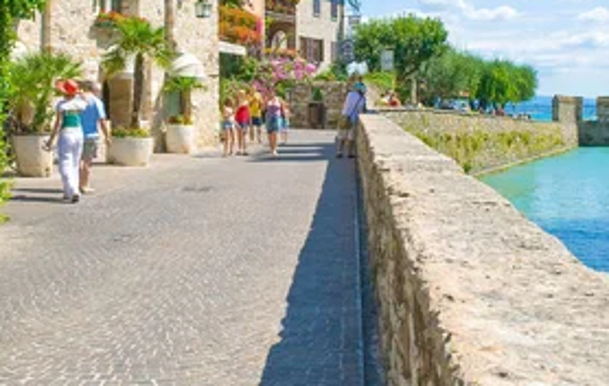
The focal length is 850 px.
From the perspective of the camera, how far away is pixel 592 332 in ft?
7.61

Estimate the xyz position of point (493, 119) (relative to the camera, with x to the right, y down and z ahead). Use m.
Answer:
(8.28, -3.25, 37.47)

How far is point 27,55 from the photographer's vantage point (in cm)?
1672

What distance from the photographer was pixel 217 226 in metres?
10.8

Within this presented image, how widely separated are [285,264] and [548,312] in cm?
605

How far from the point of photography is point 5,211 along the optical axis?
12.0 meters

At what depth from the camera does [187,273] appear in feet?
26.4

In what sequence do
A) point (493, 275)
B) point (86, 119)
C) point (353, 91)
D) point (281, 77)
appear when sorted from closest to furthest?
point (493, 275)
point (86, 119)
point (353, 91)
point (281, 77)

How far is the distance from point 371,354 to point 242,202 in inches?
301

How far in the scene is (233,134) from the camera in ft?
75.0

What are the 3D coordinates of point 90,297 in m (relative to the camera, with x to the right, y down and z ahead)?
(-1.78, 0.86, 7.08)

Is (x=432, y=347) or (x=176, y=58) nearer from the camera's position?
(x=432, y=347)

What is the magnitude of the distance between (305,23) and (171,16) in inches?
1151

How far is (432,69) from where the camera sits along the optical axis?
196 feet

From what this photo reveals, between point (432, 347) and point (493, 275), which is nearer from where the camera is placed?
point (432, 347)

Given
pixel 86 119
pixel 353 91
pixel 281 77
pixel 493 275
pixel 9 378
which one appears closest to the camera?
pixel 493 275

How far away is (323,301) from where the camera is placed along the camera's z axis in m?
6.95

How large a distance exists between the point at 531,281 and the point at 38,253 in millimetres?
7058

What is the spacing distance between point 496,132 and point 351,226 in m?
27.4

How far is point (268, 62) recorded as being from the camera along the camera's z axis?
37.1m

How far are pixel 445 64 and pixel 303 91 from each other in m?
21.0

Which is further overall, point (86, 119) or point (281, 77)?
point (281, 77)

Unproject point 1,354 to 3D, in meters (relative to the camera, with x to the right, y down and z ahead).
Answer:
(-1.97, 1.04, 5.52)
